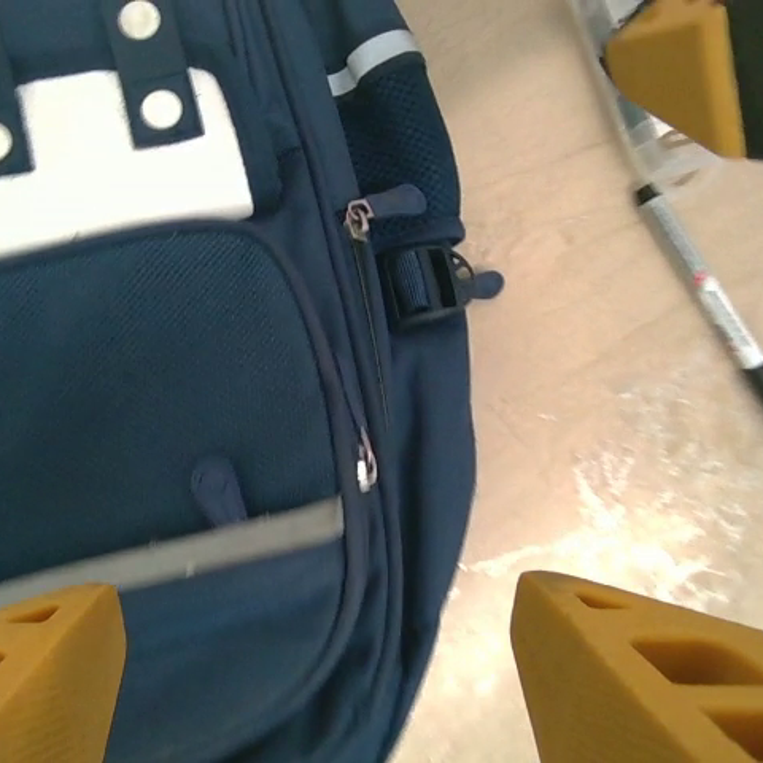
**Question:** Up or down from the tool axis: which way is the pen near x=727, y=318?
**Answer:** Move down.

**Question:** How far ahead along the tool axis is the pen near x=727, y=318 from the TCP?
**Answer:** 212 millimetres ahead.

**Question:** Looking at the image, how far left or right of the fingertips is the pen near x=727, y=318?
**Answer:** That's 201 millimetres right.

